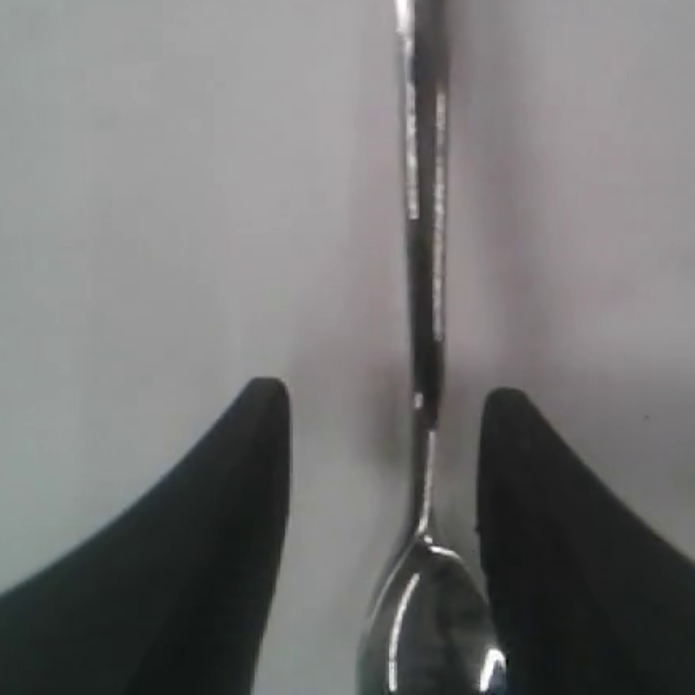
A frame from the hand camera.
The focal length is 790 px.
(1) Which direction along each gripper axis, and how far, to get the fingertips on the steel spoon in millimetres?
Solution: Right by 6 millimeters, down by 52 millimeters, forward by 25 millimeters.
